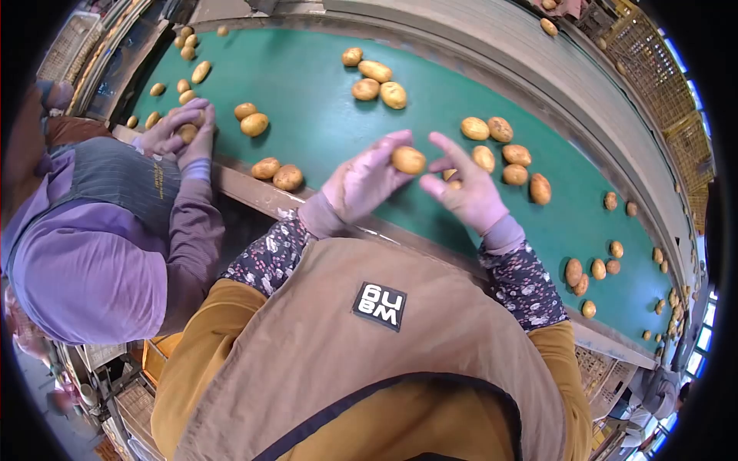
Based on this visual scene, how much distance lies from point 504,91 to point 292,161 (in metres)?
0.465

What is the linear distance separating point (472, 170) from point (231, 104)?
1.627 ft

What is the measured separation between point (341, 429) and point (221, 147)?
534 mm

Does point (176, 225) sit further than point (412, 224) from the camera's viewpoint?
No

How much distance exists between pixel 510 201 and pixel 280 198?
0.423m

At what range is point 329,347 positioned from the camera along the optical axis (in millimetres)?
143

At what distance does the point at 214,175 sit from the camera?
0.387 metres

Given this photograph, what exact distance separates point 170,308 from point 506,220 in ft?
1.395

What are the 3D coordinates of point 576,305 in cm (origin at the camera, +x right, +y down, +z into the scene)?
(51.8, 16.7, 37.5)

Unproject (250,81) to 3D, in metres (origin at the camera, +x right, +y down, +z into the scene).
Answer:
(-0.242, -0.341, 0.404)

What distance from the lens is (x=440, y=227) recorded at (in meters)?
0.403

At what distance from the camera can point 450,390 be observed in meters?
0.131

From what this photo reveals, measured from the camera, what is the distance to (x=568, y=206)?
37.0 cm

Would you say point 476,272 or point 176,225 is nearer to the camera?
point 176,225

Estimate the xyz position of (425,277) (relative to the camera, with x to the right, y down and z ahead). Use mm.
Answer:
(66, 43, 233)

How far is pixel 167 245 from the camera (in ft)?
0.896

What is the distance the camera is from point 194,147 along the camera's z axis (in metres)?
0.308

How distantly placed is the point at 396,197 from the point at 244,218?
337mm

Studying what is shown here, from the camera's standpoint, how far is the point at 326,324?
156mm

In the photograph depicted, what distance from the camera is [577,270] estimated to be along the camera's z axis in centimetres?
34.2
